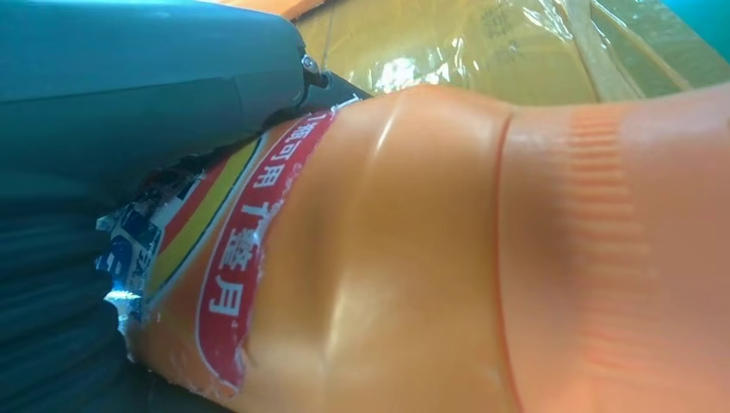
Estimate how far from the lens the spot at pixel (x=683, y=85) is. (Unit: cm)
13.8 cm.

